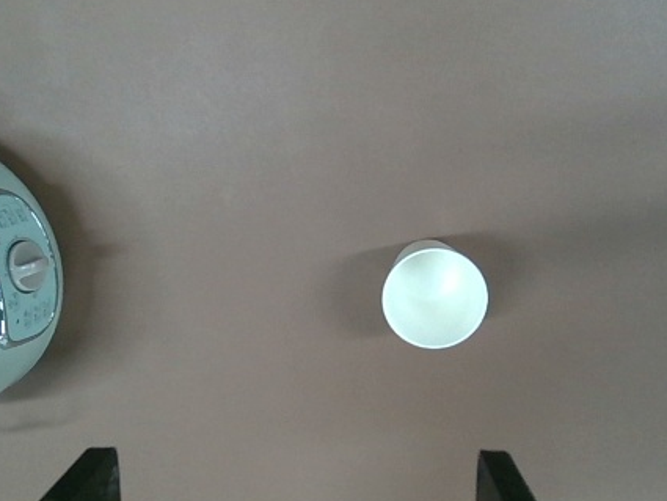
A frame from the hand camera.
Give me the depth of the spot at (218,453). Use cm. 58.6 cm.
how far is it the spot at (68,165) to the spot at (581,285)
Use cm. 45.8 cm.
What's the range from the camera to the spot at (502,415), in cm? 55.4 cm.
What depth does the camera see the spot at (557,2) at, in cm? 47.3 cm.
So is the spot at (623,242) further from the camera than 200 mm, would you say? Yep.
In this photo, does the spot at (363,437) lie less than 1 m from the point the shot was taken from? Yep.
